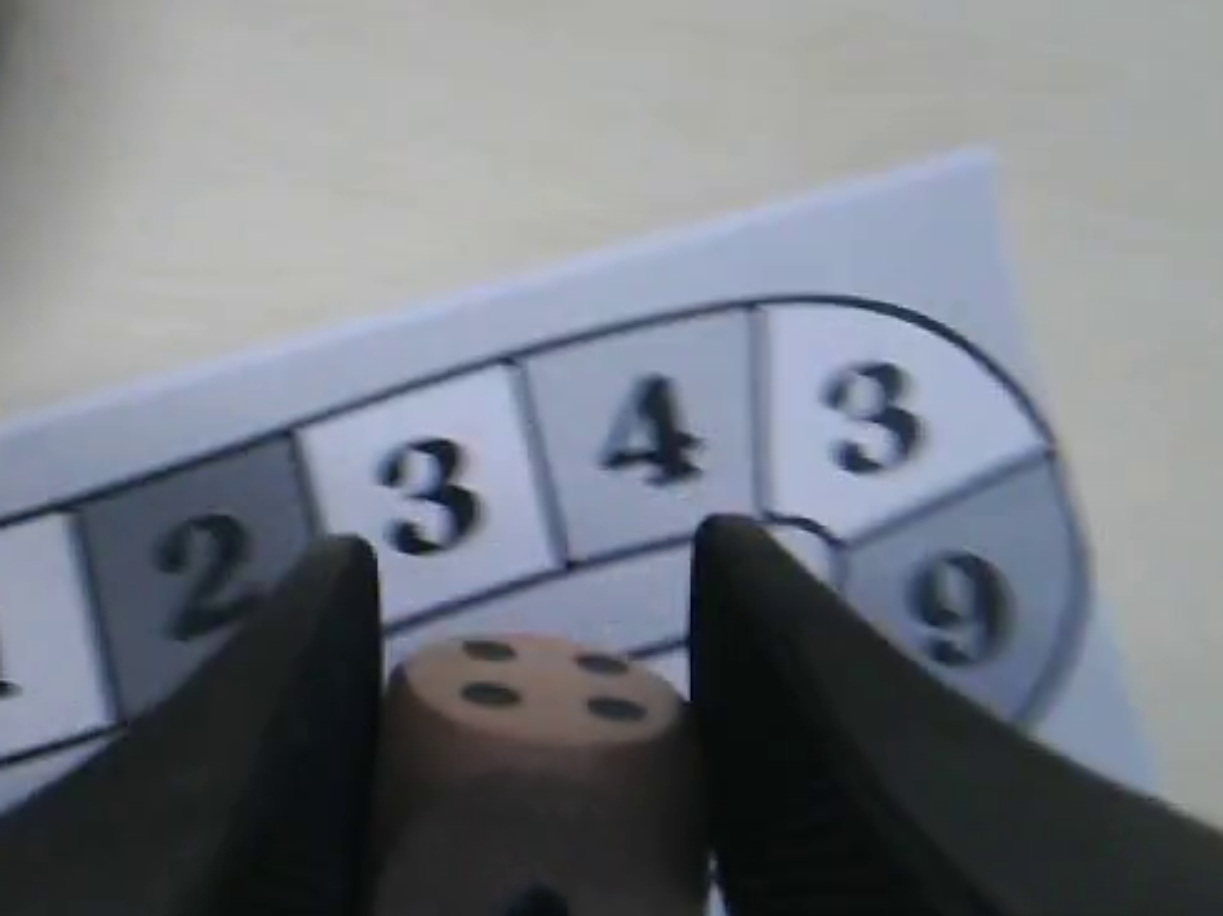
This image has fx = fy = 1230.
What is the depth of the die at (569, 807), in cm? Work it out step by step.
Actual span ≈ 2.7 cm
Edges: (376, 807), (701, 807)
Span in pixels = 701 - 376 = 325 px
Distance = focal length × actual span / span in pixels = 1230 × 2.7 / 325 = 10.2 cm
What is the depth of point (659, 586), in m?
0.25
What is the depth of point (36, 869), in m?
0.06
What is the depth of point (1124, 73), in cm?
25.9
